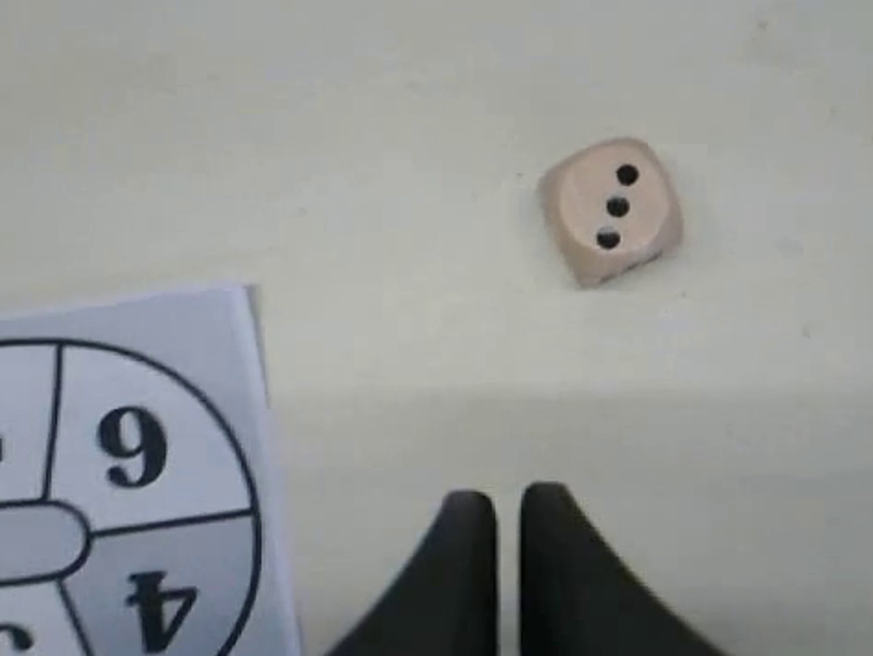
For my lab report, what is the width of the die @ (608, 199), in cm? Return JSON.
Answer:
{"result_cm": 3.0}
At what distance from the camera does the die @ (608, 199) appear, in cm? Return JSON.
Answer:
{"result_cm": 21.7}
